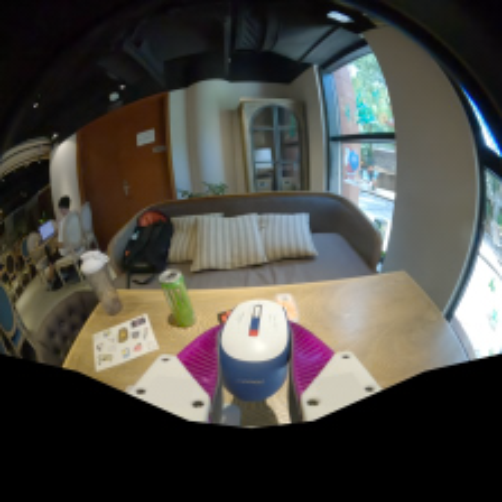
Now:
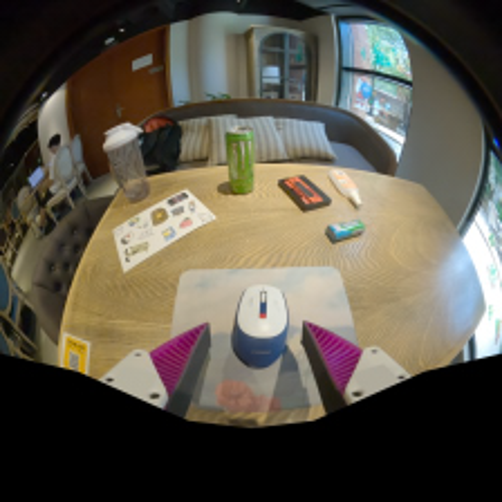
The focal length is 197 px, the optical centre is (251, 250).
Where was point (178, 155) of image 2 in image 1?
[166, 256]
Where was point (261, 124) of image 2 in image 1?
[243, 224]
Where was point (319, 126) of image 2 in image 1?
[302, 218]
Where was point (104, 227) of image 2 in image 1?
[88, 329]
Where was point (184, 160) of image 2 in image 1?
[173, 261]
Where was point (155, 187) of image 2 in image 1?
[127, 304]
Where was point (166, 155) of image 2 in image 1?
[155, 256]
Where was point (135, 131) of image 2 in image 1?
[102, 260]
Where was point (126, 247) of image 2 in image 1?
[99, 353]
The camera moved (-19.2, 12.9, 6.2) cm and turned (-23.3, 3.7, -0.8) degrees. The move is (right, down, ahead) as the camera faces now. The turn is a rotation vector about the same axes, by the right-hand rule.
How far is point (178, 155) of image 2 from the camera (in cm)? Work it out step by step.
In image 1: (166, 256)
Lens distortion: too large to triangulate
Depth by eye ≈ 105.8 cm
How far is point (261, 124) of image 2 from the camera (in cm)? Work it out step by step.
In image 1: (243, 224)
Lens distortion: too large to triangulate
Depth by eye ≈ 108.3 cm
